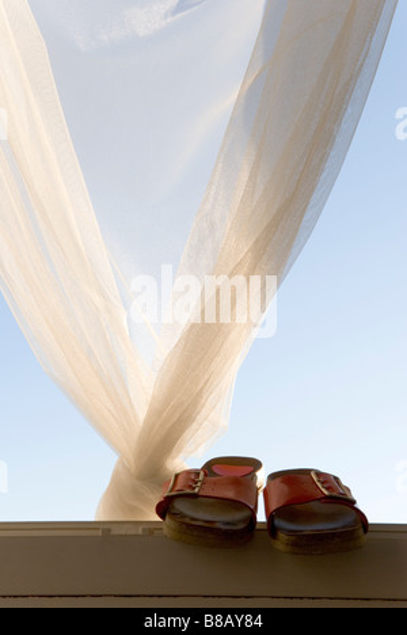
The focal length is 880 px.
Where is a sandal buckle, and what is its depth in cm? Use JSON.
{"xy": [334, 489], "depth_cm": 86.9}
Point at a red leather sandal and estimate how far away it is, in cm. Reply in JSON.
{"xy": [213, 502], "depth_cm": 87.5}
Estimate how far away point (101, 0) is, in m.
0.971
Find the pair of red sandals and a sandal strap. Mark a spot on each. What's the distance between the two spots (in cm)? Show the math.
Pair of red sandals: at (286, 506), depth ~ 86.3 cm
Sandal strap: at (308, 493), depth ~ 85.7 cm
Difference in the image plane ~ 2.5 cm
Depth difference = 86.3 - 85.7 = 0.6 cm
Distance = sqrt(difference in the image plane**2 + depth difference**2) = sqrt(2.5**2 + 0.6**2) = 2.6 cm
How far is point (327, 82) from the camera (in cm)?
91.2
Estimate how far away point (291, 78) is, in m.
0.923
